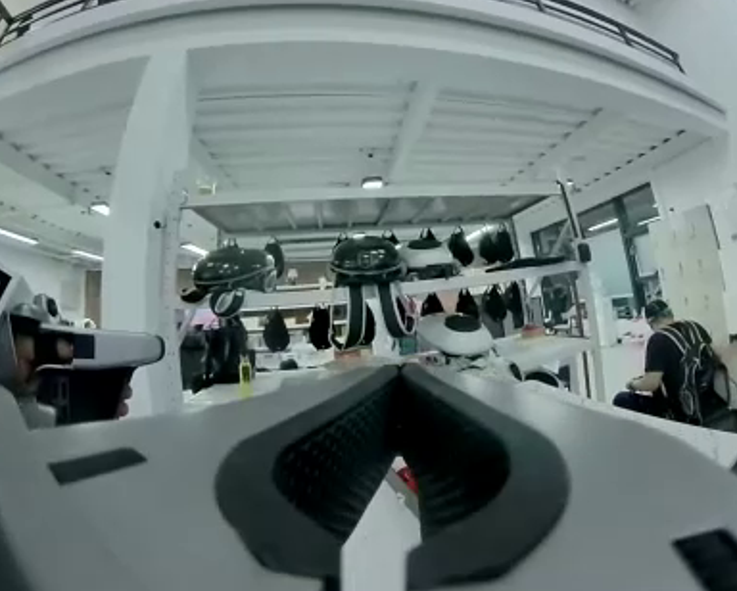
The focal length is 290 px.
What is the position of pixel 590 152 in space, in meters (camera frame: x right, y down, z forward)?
(2.776, -1.689, 2.728)

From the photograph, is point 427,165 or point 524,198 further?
point 427,165

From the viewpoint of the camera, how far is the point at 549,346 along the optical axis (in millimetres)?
1342

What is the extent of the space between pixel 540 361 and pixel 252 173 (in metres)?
3.08

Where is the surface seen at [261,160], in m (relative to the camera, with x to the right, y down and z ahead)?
(-1.103, -1.308, 2.665)

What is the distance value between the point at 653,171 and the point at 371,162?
152.99 inches

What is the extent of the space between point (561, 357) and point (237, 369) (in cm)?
158.1

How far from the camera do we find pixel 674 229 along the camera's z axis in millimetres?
2375

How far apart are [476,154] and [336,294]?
8.499 feet

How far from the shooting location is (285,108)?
190.5cm

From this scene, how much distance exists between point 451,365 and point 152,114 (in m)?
1.72

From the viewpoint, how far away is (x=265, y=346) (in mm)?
1640

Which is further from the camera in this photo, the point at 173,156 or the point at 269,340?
the point at 269,340

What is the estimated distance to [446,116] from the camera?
6.851 ft

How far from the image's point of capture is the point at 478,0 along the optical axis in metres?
1.05

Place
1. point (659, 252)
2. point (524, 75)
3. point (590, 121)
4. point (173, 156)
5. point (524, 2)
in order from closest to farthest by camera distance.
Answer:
point (173, 156)
point (524, 75)
point (524, 2)
point (590, 121)
point (659, 252)

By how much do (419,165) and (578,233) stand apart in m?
2.18

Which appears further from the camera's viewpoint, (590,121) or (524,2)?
(590,121)

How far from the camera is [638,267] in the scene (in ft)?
11.37

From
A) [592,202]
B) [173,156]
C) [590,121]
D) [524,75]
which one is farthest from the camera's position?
[592,202]

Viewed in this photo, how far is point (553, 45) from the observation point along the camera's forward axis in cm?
120.3

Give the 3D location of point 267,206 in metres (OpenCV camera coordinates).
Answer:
(-0.457, -0.383, 1.242)

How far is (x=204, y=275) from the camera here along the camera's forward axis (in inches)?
46.21
